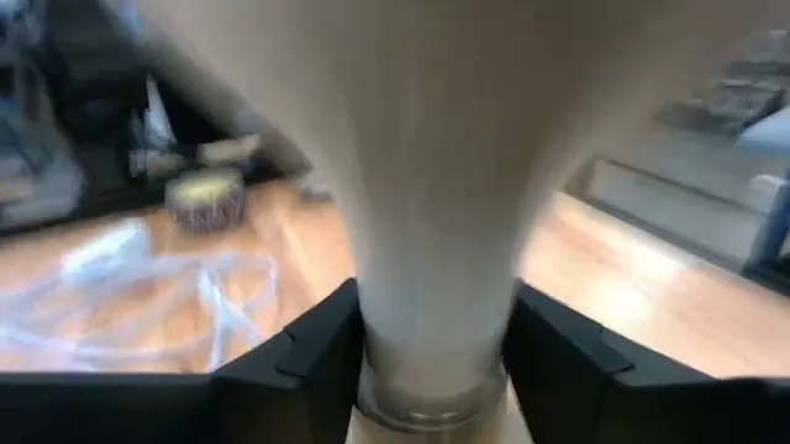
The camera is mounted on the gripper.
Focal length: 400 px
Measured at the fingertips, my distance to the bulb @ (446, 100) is 7 centimetres.
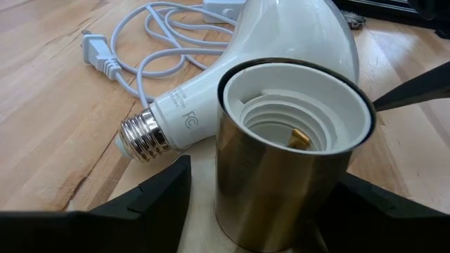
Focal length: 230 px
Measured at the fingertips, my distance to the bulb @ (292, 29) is 8 centimetres.
